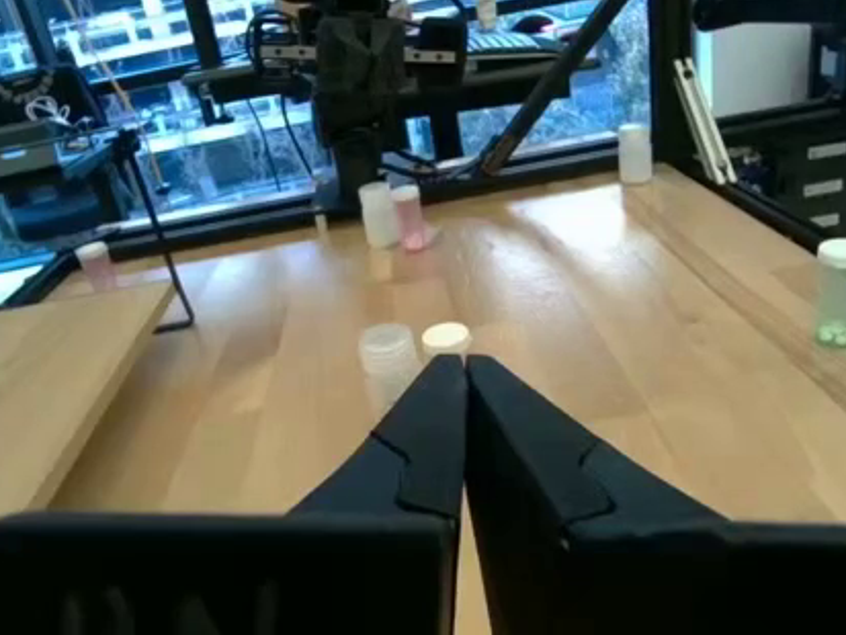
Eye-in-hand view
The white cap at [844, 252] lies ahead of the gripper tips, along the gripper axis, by 264 millimeters.
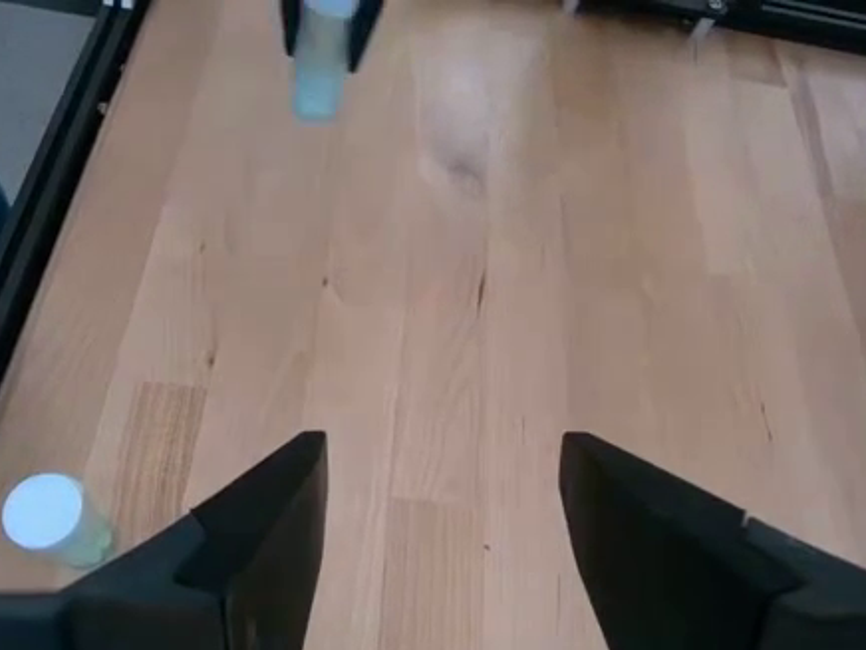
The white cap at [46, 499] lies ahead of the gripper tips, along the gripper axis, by 101 millimeters.
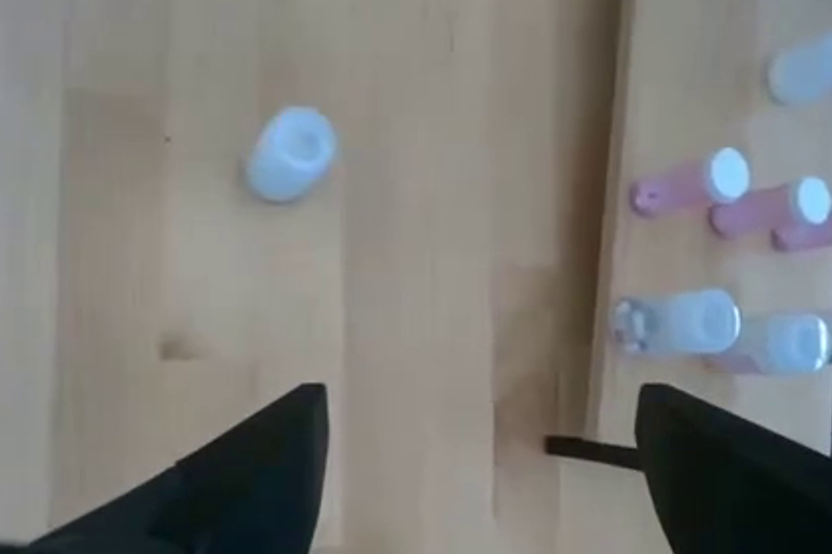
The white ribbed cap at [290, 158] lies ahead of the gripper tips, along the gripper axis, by 198 millimeters.
